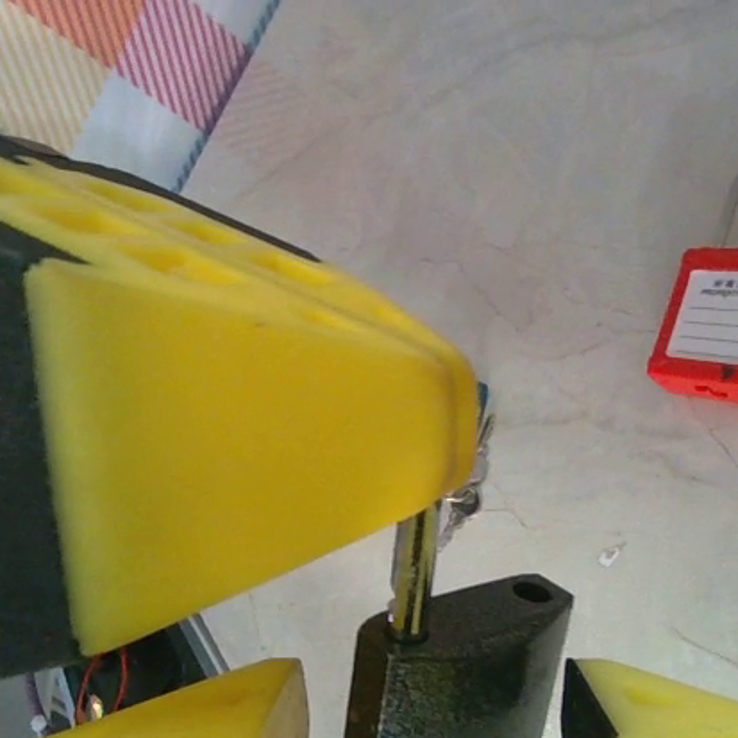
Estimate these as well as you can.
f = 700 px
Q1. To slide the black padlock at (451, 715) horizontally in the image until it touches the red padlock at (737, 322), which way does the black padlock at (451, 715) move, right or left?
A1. Right

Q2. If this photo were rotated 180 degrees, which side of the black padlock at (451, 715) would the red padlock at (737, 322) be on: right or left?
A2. Left

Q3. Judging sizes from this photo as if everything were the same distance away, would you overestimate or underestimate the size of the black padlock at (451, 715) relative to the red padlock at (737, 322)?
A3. Overestimate

